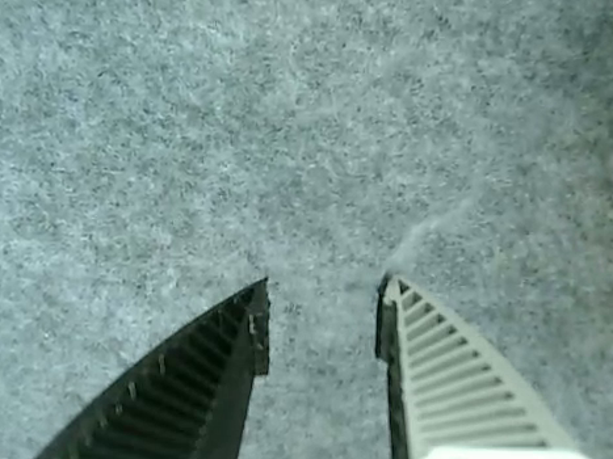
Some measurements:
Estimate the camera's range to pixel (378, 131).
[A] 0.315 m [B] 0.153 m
B
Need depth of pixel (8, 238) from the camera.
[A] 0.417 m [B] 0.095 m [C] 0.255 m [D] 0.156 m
D
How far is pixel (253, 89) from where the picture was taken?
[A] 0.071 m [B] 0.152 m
B
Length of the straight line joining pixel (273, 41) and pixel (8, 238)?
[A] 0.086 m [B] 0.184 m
A
